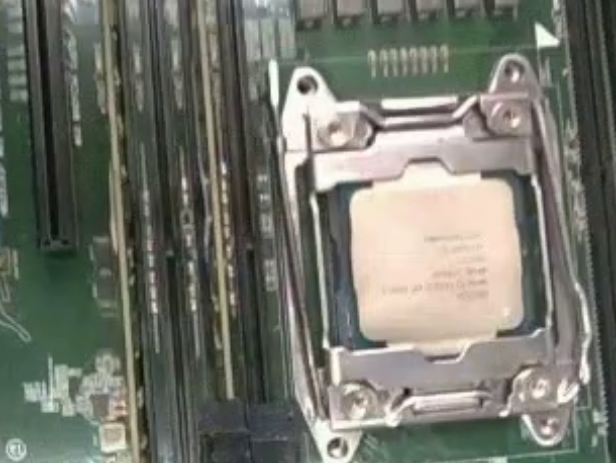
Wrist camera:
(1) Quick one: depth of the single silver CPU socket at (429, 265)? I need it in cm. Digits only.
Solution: 20.4
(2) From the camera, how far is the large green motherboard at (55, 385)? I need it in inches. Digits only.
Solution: 8.1
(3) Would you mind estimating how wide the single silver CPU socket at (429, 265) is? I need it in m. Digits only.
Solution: 0.044
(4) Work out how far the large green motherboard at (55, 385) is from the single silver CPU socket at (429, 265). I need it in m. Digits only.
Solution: 0.101
